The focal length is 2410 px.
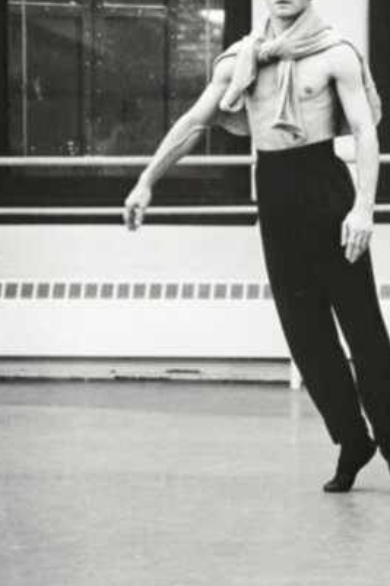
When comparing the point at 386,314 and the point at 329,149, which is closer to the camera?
the point at 329,149

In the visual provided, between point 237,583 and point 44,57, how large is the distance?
6.56 m

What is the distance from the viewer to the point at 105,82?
486 inches

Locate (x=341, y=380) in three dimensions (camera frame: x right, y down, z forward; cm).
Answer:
(47, 28, 782)

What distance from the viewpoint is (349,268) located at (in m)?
7.67

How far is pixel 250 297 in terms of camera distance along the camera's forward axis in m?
11.8

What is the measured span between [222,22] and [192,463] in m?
3.91

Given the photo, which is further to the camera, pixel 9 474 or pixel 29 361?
pixel 29 361

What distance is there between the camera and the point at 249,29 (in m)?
12.1

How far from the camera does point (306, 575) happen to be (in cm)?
636

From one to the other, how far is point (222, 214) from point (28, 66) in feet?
4.51

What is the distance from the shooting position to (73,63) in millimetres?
12355

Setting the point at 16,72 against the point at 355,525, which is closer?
the point at 355,525

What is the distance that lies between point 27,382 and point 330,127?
15.2ft

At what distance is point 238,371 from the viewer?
1195cm

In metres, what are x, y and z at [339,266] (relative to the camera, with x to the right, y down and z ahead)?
(0.46, -0.08, 7.67)

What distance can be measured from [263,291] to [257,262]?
26 centimetres

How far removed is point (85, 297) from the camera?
1193cm

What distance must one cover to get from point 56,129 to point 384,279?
1.96 meters

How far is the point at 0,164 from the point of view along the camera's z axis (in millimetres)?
11680

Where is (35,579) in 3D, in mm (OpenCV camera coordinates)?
(-416, 747, 6286)
